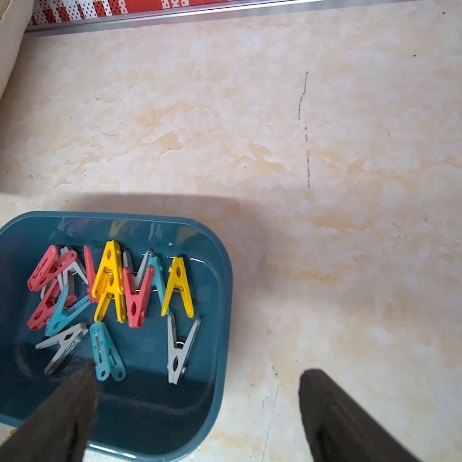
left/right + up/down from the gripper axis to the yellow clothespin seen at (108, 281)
0.086m left / 0.070m down
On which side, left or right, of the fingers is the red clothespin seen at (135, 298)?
left
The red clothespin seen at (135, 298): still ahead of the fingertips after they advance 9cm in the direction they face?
yes
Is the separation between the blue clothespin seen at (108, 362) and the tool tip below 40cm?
yes
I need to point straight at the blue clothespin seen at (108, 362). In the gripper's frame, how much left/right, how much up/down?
0.078m left / 0.118m down
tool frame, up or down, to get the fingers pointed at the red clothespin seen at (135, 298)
down
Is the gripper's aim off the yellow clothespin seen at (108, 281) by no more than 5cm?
no
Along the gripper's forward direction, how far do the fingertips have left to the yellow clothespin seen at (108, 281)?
0.164m
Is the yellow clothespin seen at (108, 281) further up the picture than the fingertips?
yes
